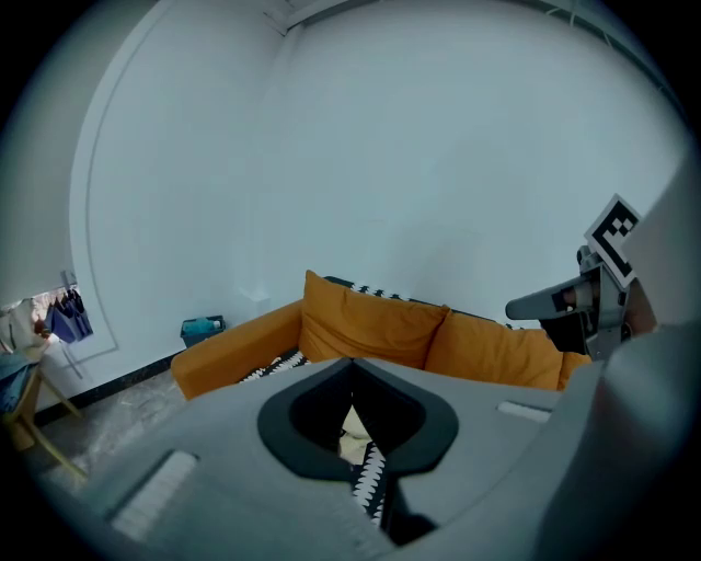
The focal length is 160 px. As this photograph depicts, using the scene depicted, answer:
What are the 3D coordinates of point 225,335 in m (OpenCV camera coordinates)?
(-0.369, 0.177, 0.412)

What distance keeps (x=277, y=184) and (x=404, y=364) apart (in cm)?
101.1

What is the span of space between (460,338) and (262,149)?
132.3cm

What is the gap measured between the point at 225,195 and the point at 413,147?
3.282 ft

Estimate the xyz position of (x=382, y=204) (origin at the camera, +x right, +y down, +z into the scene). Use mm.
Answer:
(133, -281, 602)

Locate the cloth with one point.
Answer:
(351,437)

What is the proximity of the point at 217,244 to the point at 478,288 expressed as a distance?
1.294 meters

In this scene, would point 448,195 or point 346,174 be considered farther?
point 346,174

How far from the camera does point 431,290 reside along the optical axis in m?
0.587

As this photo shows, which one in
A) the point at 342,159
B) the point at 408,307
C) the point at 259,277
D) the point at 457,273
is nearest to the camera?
the point at 408,307

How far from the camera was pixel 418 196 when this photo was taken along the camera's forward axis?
1.773ft

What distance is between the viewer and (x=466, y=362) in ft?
1.111

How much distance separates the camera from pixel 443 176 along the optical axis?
488 mm

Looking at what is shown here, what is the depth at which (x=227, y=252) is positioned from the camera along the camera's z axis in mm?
875

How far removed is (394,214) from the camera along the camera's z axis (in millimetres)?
591

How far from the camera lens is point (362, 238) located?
66.3cm

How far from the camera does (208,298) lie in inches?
32.26

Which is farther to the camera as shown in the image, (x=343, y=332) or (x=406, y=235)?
(x=406, y=235)
